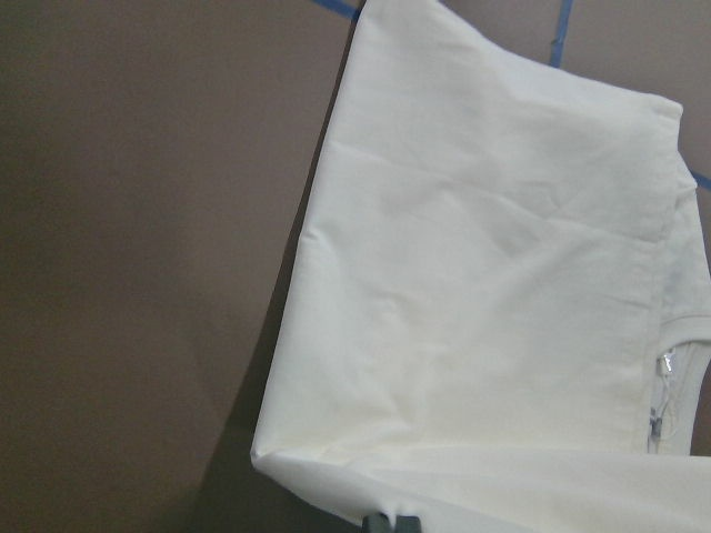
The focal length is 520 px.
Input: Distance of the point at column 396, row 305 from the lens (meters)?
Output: Approximately 0.34 m.
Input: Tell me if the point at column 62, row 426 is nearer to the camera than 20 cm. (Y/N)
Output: N
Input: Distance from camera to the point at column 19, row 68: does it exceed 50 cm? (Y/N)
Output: N
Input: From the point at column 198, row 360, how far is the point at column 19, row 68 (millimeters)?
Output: About 199 mm.
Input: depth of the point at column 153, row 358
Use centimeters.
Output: I'd estimate 30 cm.
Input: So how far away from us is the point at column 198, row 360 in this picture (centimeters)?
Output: About 31 cm from the camera.
